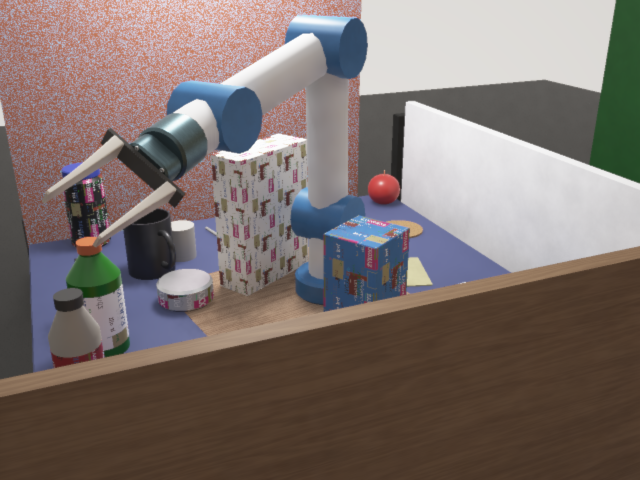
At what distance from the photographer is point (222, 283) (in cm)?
106.6

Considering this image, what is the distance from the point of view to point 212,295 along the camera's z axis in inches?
40.14

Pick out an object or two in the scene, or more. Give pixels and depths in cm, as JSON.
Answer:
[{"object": "jar", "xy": [86, 206], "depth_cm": 117.1}, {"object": "mug", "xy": [150, 246], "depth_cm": 107.2}]

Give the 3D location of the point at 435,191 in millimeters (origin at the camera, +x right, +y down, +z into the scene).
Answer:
(241, -101, 1385)

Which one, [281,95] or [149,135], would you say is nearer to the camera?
[149,135]

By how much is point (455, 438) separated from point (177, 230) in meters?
0.691

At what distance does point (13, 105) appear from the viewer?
129.3 cm

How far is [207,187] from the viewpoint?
150.9 cm

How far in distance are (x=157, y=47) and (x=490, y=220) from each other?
75.1 centimetres

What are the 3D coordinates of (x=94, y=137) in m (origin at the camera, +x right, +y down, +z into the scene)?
(-0.466, -0.212, 1.373)

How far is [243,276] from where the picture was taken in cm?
102.9

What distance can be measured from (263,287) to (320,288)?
115mm

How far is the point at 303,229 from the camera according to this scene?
99.2cm

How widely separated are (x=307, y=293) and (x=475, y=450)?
460 millimetres

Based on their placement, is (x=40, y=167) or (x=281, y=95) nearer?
(x=281, y=95)

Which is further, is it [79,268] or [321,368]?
[79,268]

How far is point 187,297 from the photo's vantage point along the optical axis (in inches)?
38.64

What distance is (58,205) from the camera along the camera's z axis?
1395 mm
